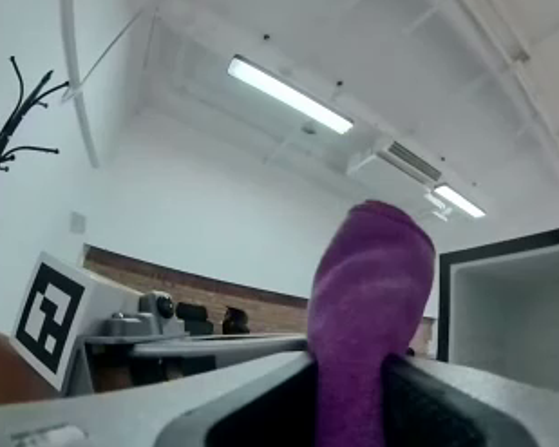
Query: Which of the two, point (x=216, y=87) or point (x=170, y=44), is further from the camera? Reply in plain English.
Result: The farther one is point (x=216, y=87).
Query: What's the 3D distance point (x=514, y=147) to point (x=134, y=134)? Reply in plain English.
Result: Best guess: 4.96 metres.
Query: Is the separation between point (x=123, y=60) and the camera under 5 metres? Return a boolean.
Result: True
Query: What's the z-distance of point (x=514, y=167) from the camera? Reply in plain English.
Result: 2.99 metres.
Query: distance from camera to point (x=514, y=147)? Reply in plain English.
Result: Roughly 2.70 metres from the viewpoint.
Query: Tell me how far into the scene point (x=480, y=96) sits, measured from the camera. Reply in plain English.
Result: That's 2.30 metres.
